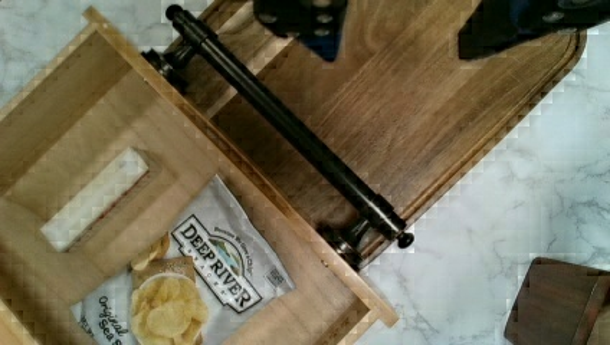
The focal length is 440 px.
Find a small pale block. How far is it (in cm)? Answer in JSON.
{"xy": [92, 197], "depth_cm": 41.3}
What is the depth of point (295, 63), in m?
0.467
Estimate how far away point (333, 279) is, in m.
0.429
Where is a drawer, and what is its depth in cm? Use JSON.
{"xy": [79, 135], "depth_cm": 45.5}
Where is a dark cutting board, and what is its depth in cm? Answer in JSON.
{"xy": [432, 122], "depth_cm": 45.1}
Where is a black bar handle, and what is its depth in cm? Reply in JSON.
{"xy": [288, 130], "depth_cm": 38.9}
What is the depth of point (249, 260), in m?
0.408
